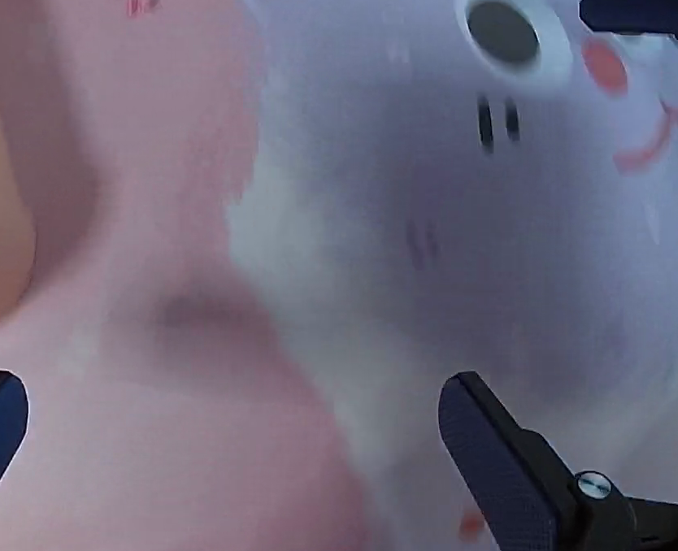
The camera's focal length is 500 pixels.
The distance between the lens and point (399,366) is 18.1cm.
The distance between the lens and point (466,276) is 19.0cm.
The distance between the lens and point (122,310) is 15.9cm.
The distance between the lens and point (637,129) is 22.4cm.
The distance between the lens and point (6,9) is 15.3cm.
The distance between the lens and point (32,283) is 15.1cm.
